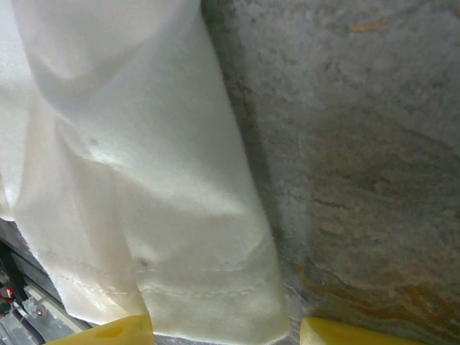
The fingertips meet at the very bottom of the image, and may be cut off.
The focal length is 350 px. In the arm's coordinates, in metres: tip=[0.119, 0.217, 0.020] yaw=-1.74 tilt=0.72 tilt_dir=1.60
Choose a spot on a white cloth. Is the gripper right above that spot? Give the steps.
White cloth: pixel (85, 103)
Going straight down, the gripper lands at: (228, 329)
Offset right in the picture ≈ -0.039 m
Offset up in the picture ≈ 0.055 m
Picture right, in the arm's axes = (cos(yaw), sin(yaw)) = (cos(-1.74), sin(-1.74)) = (-0.168, -0.986)
Picture up, in the arm's axes = (-sin(yaw), cos(yaw)) = (0.986, -0.168)
Move = offset right × picture right + offset up × picture up = -0.039 × (-0.168, -0.986) + 0.055 × (0.986, -0.168) = (0.061, 0.029) m
Goal = tip + move = (0.119, 0.217) + (0.061, 0.029) = (0.180, 0.246) m
Distance to move = √(0.061² + 0.029²) = 0.068 m
Lined up (within 0.02 m)? 0.068 ≥ 0.02, so no
